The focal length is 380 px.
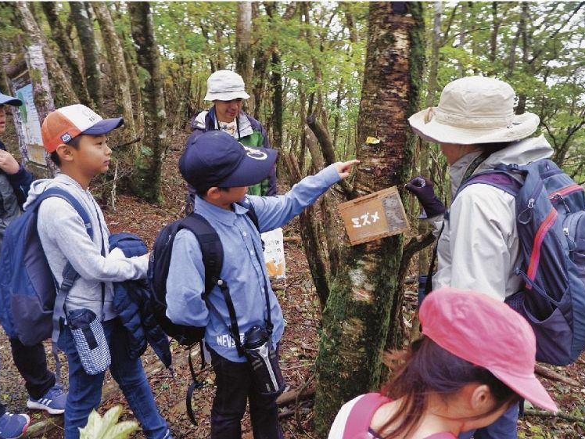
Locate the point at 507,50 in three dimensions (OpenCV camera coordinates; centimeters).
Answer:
(520, -409, 913)

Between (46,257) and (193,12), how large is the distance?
9.31 metres

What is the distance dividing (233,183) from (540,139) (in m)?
1.58

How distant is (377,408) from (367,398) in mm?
49

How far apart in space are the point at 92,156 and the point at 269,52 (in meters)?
8.98

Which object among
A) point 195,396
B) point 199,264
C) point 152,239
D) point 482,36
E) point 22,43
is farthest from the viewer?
point 482,36

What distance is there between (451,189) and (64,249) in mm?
2158

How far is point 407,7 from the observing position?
82.6 inches

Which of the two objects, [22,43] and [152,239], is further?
[152,239]

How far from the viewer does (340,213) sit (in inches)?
87.7

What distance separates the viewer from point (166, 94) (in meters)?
15.6

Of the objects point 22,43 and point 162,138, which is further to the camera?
point 162,138

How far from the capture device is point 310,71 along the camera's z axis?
34.6ft

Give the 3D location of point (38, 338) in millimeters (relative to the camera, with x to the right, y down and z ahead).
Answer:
(-1489, 697, 2225)

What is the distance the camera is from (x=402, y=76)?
216 cm

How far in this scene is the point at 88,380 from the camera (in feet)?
7.75

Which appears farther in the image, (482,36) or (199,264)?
(482,36)

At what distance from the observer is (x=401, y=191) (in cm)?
230

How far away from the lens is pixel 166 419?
316 centimetres

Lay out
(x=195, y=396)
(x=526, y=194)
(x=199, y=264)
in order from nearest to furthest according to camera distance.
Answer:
(x=526, y=194), (x=199, y=264), (x=195, y=396)

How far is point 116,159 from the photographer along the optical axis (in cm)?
748

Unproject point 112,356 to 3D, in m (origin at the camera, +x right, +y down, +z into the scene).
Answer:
(-1.21, 0.92, 2.54)

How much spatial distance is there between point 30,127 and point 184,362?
342cm
